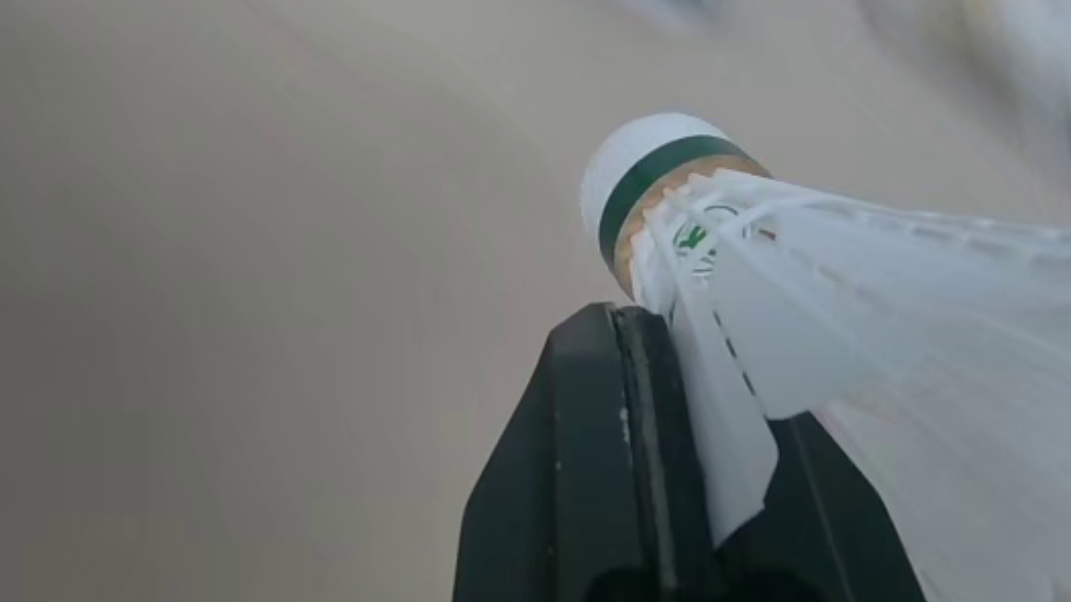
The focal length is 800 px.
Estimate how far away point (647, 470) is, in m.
0.06
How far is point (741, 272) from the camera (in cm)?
8.4
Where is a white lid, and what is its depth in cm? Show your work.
Pixel: (633, 141)
Endpoints: (582, 203), (693, 116)
Span in the image = √((693 - 582)² + (203 - 116)²) = 141 px
Real span ≈ 2.1 cm
Distance = focal length · real span / span in the image = 800 · 2.1 / 141 = 11.9 cm
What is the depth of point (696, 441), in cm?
6.7
